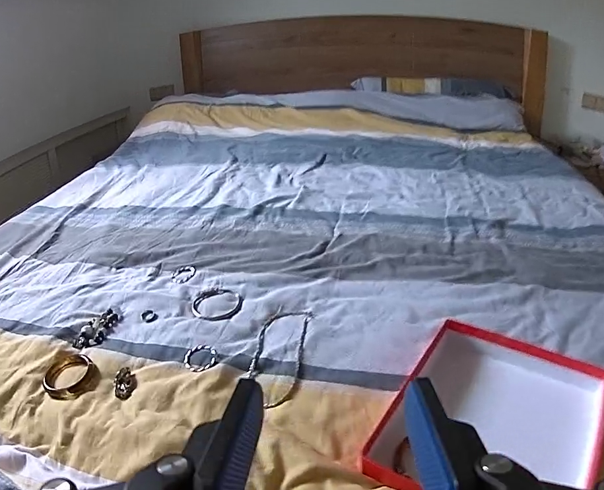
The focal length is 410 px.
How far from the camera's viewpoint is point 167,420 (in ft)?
1.238

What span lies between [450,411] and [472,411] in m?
0.025

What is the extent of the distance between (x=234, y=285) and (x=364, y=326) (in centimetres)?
21.6

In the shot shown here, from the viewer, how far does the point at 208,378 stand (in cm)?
43.5

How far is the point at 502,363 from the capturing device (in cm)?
41.8

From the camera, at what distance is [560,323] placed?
18.21 inches

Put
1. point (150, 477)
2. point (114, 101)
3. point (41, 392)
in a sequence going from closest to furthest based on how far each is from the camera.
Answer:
1. point (150, 477)
2. point (41, 392)
3. point (114, 101)

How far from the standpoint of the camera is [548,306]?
0.499 meters

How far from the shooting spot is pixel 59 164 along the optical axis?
1.794 metres

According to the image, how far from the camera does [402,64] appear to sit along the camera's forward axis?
177.5 cm

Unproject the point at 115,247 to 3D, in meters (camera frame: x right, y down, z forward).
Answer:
(-0.373, -0.001, 0.753)

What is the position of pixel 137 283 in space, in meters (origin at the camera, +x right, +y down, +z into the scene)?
(-0.272, 0.060, 0.629)

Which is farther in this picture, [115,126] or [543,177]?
[115,126]

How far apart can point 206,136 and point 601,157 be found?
1.818m

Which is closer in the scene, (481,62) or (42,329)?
(42,329)

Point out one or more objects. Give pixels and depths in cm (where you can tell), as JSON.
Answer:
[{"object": "wooden headboard", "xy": [364, 53], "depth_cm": 179.8}, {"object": "dark beaded bracelet", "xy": [98, 328]}, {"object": "silver bangle", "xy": [216, 305]}, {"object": "twisted silver ring", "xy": [202, 357]}, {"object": "silver chain", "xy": [281, 346]}]

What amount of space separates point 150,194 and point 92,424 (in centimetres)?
73.6

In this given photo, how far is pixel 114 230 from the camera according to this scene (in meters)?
0.825
